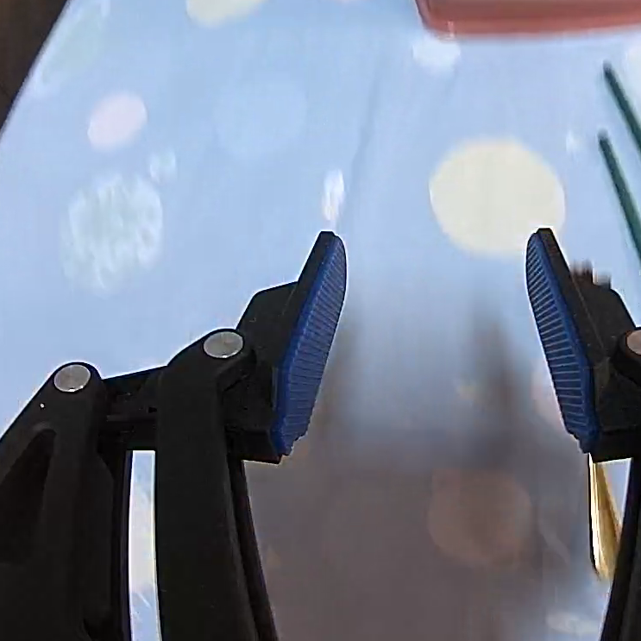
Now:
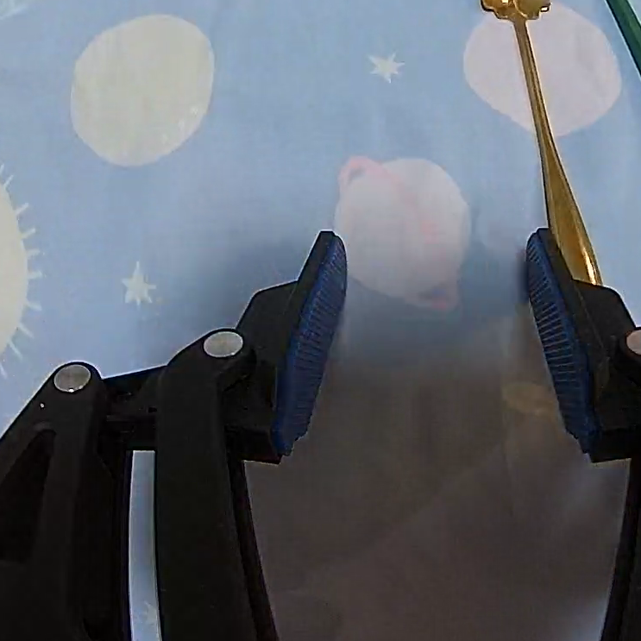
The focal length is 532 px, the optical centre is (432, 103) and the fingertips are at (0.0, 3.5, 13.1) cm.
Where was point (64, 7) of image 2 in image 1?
[156, 295]
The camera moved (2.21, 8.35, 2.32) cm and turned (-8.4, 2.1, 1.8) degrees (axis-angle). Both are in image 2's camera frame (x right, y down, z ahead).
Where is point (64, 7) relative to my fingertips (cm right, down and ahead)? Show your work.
Same point in image 1: (156, 295)
Lens distortion: too large to triangulate
Depth by eye: about 15.3 cm
Right of the camera: about -13.0 cm
Down from the camera: about -3.4 cm
From the fingertips = (right, down, depth) - fingertips = (-13.0, -3.4, 15.3) - (0.0, 3.5, 13.1) = (-13.0, -6.9, 2.2) cm
Between the fingers? no
